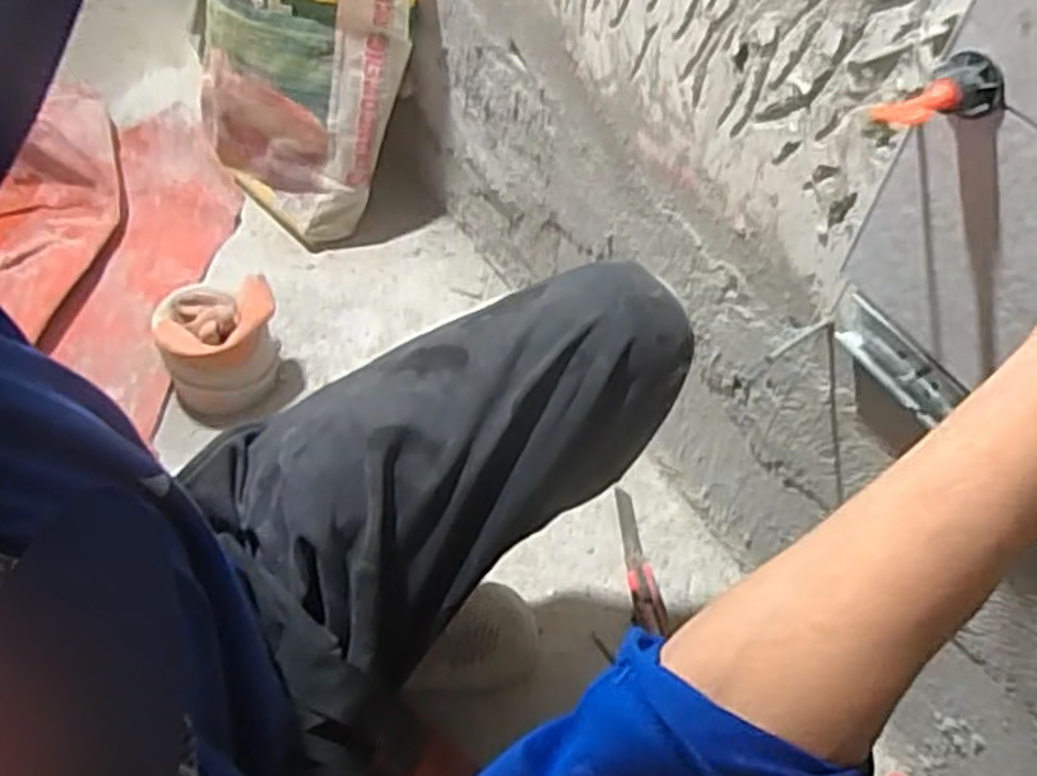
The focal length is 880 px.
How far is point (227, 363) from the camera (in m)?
0.878
